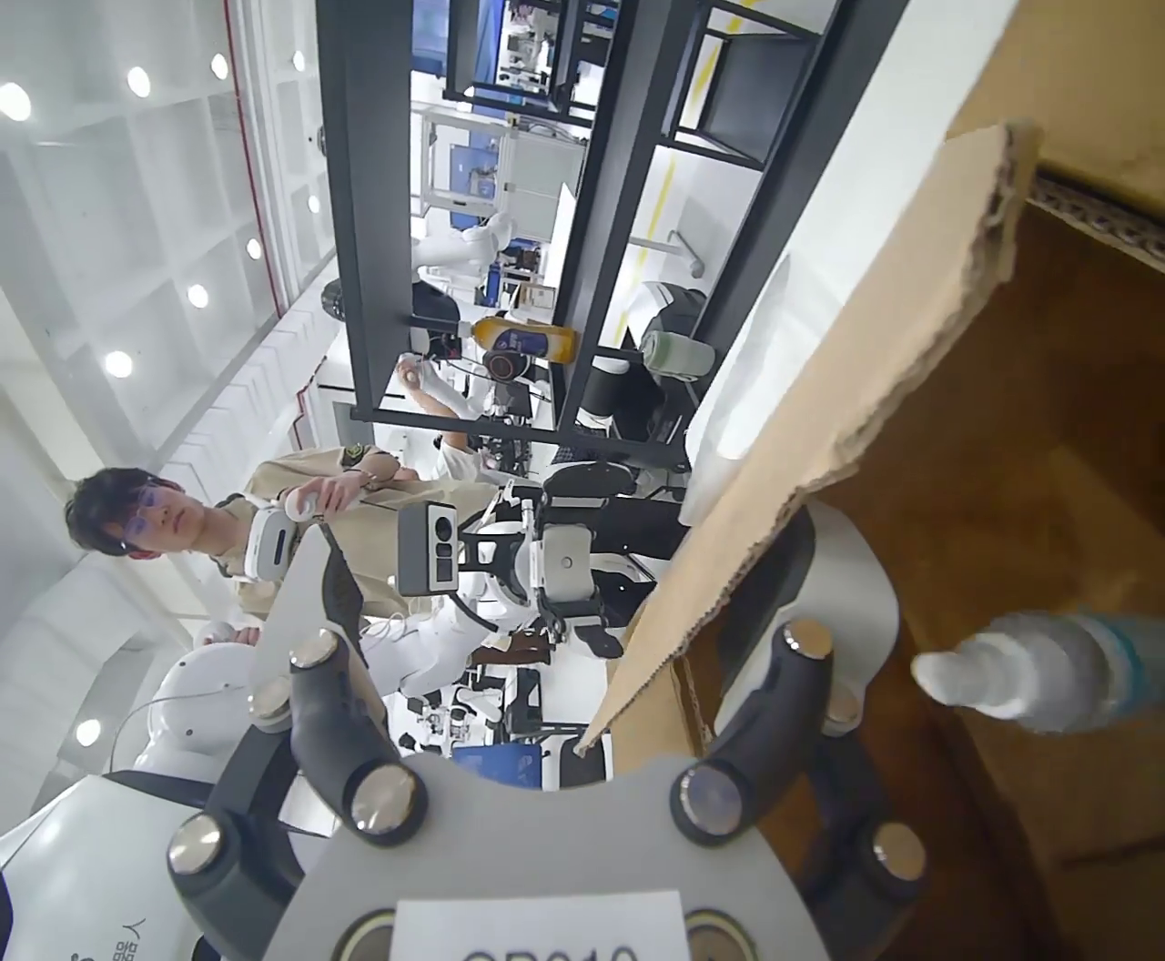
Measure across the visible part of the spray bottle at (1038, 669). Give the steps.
Actual size ≈ 3.6 cm
Edges: (1038, 612), (1038, 733)
Size in the image = 733 - 612 = 121 px
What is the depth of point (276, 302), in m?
5.37
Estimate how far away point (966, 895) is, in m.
0.19
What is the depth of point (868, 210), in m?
0.32
